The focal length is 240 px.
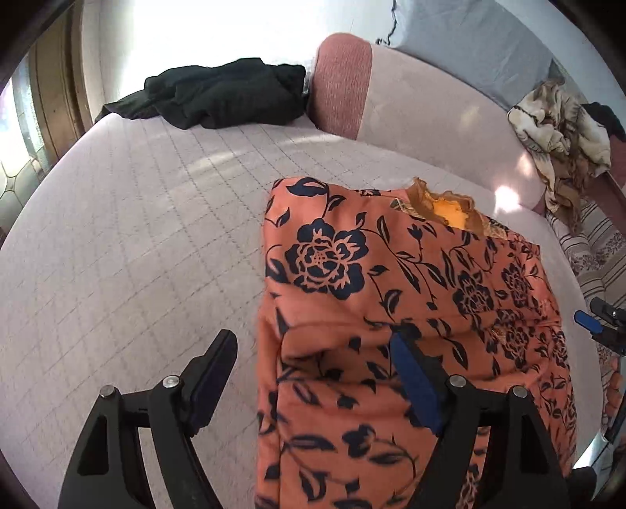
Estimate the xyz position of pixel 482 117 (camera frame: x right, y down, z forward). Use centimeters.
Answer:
(39.6, -35.5, 37.0)

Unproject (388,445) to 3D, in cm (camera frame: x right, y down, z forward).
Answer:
(5.4, 12.4, 13.1)

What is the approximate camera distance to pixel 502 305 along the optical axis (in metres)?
0.227

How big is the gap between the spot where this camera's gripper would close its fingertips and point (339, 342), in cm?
3.4

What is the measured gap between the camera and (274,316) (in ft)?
0.558

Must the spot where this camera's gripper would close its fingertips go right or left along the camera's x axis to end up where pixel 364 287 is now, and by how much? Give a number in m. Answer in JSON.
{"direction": "right", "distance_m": 0.041}

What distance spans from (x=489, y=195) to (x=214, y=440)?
0.642m

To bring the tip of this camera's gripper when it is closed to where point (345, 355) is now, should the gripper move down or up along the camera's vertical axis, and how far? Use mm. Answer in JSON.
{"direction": "down", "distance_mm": 28}

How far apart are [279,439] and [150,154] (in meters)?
0.381

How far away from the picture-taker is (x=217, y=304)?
0.180 meters

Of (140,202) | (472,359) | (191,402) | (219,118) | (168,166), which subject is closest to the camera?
(191,402)

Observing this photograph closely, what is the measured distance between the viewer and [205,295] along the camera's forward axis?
0.181 metres

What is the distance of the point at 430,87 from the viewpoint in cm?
34.8

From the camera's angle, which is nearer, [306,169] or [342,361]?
[342,361]

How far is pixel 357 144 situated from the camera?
15.87 inches

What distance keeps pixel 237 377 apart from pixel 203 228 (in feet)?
0.470

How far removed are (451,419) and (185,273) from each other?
0.207 meters

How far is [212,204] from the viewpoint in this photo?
0.776 feet

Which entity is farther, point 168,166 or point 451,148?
point 451,148

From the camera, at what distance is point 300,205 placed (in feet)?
0.720

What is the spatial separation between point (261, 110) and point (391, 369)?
0.381 meters

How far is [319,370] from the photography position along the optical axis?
0.155m

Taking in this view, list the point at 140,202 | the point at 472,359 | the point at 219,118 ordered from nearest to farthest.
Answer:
the point at 472,359
the point at 140,202
the point at 219,118

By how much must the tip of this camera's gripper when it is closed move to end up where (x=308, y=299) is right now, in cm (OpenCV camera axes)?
(-0.2, -1.3, 4.3)

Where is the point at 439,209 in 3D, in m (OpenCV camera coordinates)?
(0.182, -0.086, 0.301)

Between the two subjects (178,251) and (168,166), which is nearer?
(178,251)

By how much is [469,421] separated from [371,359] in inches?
4.97
